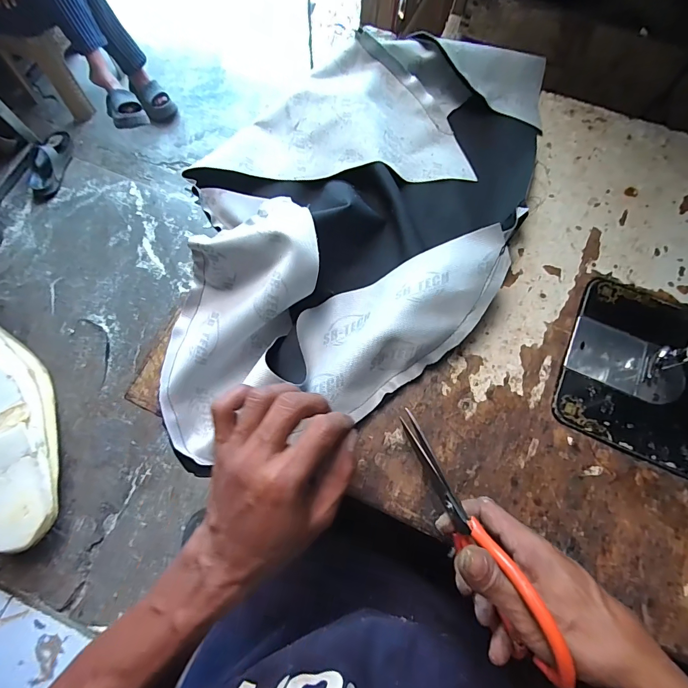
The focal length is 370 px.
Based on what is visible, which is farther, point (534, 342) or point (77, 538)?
point (77, 538)

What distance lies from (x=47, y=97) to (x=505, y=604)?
2274mm

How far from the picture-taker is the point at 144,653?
25.2 centimetres

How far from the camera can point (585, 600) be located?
0.241 meters

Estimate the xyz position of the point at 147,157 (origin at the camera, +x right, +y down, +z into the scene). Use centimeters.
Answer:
(-80.6, -76.4, 153.5)

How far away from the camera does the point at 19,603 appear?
36.69 inches

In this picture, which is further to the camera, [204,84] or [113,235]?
[204,84]

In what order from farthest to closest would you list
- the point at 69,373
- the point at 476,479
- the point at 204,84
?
the point at 204,84 > the point at 69,373 > the point at 476,479

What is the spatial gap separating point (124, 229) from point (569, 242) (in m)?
1.320

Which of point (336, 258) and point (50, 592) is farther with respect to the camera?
point (50, 592)

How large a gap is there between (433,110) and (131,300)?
3.542 ft

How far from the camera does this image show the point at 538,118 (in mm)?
490

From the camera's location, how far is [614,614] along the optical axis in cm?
23.7

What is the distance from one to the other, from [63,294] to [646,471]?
1478mm

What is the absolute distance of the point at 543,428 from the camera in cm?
37.5

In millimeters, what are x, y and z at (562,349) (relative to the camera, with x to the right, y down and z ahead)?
(234, 6, 400)

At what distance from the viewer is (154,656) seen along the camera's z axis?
25.3 centimetres

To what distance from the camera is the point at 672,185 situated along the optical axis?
1.496 ft

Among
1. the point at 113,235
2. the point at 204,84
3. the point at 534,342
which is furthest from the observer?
the point at 204,84

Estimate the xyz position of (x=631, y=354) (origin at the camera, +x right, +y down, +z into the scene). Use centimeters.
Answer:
(30.5, 1.1, 39.6)

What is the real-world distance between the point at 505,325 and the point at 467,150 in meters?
0.235

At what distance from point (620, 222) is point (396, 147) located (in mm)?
281

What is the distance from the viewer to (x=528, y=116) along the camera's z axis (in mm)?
488
